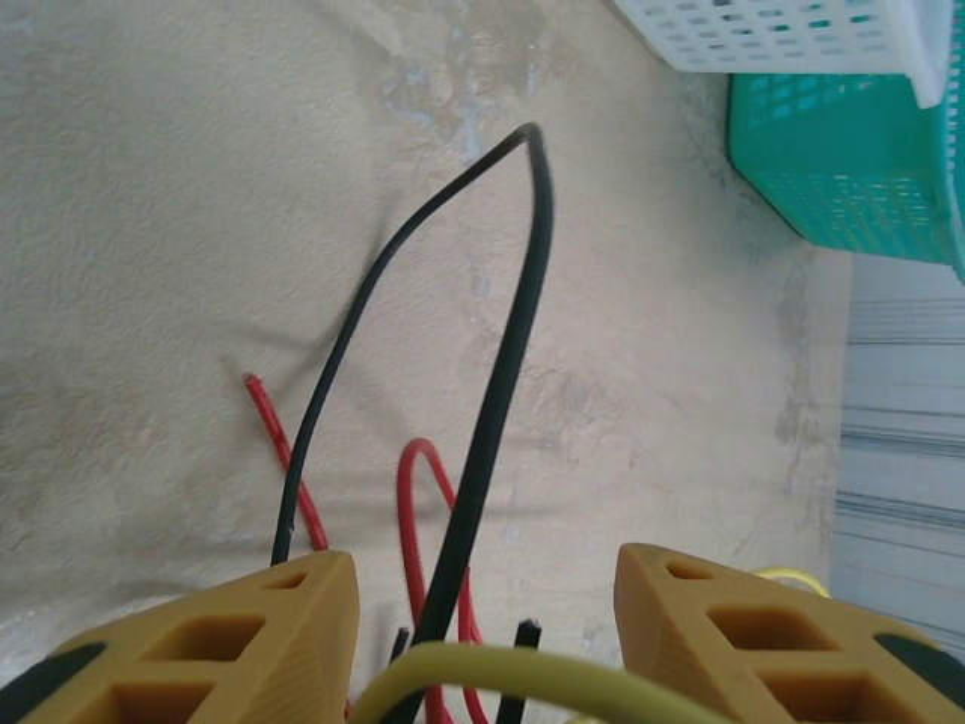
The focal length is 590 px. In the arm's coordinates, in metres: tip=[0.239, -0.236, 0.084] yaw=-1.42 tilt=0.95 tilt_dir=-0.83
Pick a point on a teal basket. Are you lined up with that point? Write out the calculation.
Teal basket: at (842, 151)
Going straight down, the gripper lands at: (260, 504)
Error right in the picture ≈ 0.266 m
Error up in the picture ≈ 0.143 m
Picture right, in the arm's axes = (cos(yaw), sin(yaw)) = (cos(-1.42), sin(-1.42)) = (0.150, -0.989)
Picture up, in the arm's axes = (-sin(yaw), cos(yaw)) = (0.989, 0.150)
Move = error right × picture right + error up × picture up = 0.266 × (0.150, -0.989) + 0.143 × (0.989, 0.150) = (0.181, -0.242) m
Goal = tip + move = (0.239, -0.236) + (0.181, -0.242) = (0.420, -0.478) m
Distance to move = √(0.181² + (-0.242)²) = 0.302 m
Lined up (within 0.02 m)? 0.302 ≥ 0.02, so no
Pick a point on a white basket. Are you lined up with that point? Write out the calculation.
White basket: at (704, 36)
Going straight down, the gripper lands at: (260, 504)
Error right in the picture ≈ 0.168 m
Error up in the picture ≈ 0.170 m
Picture right, in the arm's axes = (cos(yaw), sin(yaw)) = (cos(-1.42), sin(-1.42)) = (0.150, -0.989)
Picture up, in the arm's axes = (-sin(yaw), cos(yaw)) = (0.989, 0.150)
Move = error right × picture right + error up × picture up = 0.168 × (0.150, -0.989) + 0.170 × (0.989, 0.150) = (0.193, -0.141) m
Goal = tip + move = (0.239, -0.236) + (0.193, -0.141) = (0.432, -0.377) m
Distance to move = √(0.193² + (-0.141)²) = 0.239 m
Lined up (within 0.02 m)? 0.239 ≥ 0.02, so no
